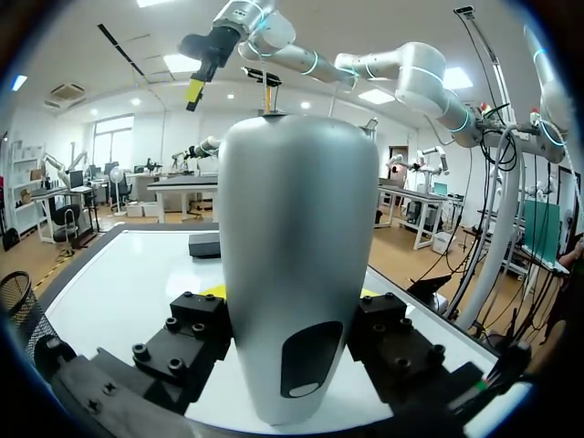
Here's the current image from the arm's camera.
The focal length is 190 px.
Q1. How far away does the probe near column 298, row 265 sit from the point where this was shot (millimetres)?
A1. 59 millimetres

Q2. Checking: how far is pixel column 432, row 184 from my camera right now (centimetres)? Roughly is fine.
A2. 376 centimetres

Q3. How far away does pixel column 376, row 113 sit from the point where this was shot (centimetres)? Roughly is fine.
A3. 431 centimetres

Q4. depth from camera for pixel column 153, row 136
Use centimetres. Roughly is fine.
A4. 379 centimetres

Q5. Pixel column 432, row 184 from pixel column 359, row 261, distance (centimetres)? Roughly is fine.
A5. 511 centimetres

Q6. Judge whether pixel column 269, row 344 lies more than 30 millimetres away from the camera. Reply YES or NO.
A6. YES

